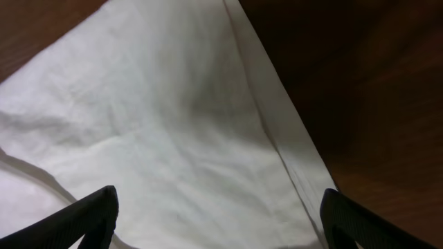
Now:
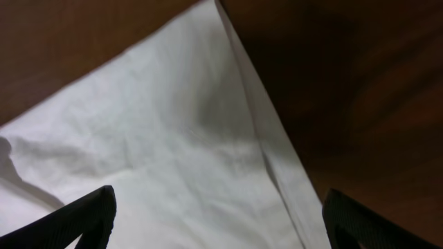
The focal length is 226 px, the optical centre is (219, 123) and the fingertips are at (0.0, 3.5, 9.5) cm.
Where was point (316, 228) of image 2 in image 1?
[317, 187]
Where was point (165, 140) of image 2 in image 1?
[153, 104]
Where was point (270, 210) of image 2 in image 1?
[269, 171]
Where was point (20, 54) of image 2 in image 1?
out of view
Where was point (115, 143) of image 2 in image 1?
[99, 110]
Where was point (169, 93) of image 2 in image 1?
[154, 52]
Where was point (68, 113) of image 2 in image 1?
[47, 80]
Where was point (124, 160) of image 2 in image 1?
[111, 127]
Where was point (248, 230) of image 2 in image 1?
[245, 193]
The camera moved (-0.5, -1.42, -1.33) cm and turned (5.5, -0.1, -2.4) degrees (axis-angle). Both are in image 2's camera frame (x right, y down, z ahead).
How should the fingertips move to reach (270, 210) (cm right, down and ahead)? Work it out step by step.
Match in image 1: (269, 171)
Lens distortion: small
With the camera's turn undone = (269, 171) rotated by (-5.5, 0.1, 2.4) degrees = (268, 196)
Parallax in y = 196 - 210 = -14 px
Pixels from centre = 196 - 123 = 73 px
Depth = (focal length × move down - pixels from centre × move ahead) / parallax = (226 × (-1.42) - 73 × (-1.33)) / (-14) = (-320.92 - (-97.09)) / (-14) = -223.83 / (-14) = 16.0 cm
Right of the camera = (x - centre x) × depth / focal length = (270 - 219) × 16.0 / 226 = 3.6 cm
Down from the camera = (y - centre y) × depth / focal length = (210 - 123) × 16.0 / 226 = 6.2 cm
From the fingertips = (right, down, depth) - fingertips = (3.6, 6.2, 16.0) - (0.0, 3.5, 9.5) = (3.6, 2.7, 6.5) cm
If I closed now, would that point be between the fingertips? no
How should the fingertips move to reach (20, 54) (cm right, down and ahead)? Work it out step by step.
Match in image 1: out of view, so can't triangulate
Depth by eye ≈ 21.4 cm
Right of the camera ≈ -19.1 cm
Down from the camera ≈ -6.6 cm
From the fingertips = (right, down, depth) - fingertips = (-19.1, -6.6, 21.4) - (0.0, 3.5, 9.5) = (-19.1, -10.1, 11.9) cm
If I closed now, would that point be between the fingertips? no
